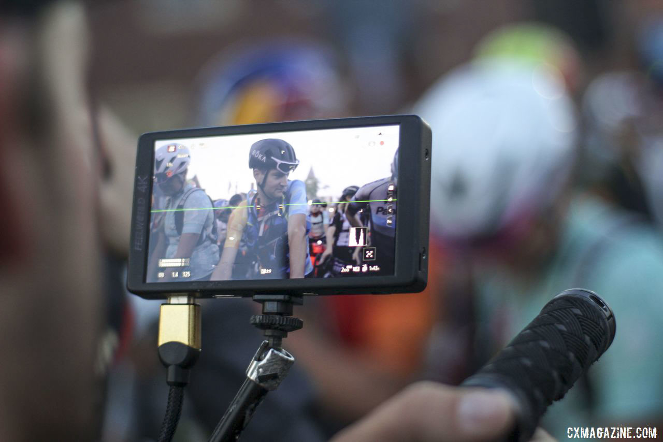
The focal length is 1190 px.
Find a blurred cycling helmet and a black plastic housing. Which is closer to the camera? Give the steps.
Blurred cycling helmet: at (496, 146), depth ≈ 132.3 cm
Black plastic housing: at (352, 285), depth ≈ 60.3 cm
Compare the depths: 60.3 < 132.3
Closer: black plastic housing
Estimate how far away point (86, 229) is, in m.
0.83
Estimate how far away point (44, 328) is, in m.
0.82
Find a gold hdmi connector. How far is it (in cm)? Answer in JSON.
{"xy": [180, 322], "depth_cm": 64.8}
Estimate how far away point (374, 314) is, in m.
1.36
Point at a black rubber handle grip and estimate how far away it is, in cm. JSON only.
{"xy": [549, 355], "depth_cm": 56.7}
